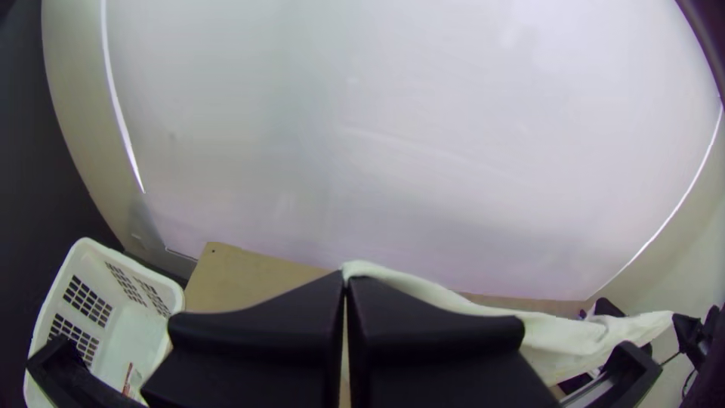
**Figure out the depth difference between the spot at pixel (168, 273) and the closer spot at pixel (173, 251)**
6.4 inches

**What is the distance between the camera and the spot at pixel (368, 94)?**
15.2 inches

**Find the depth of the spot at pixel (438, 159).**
17.5 inches

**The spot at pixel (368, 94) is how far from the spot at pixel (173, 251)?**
36.3 inches

